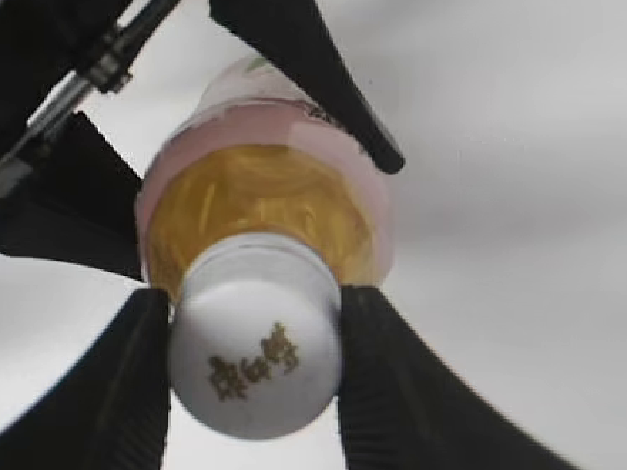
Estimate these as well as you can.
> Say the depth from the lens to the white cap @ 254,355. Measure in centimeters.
Maybe 11.4 centimeters.
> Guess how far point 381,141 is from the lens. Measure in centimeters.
18.6 centimeters or so.
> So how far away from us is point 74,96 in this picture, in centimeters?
It's about 17.7 centimeters away.
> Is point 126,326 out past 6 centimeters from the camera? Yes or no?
Yes.
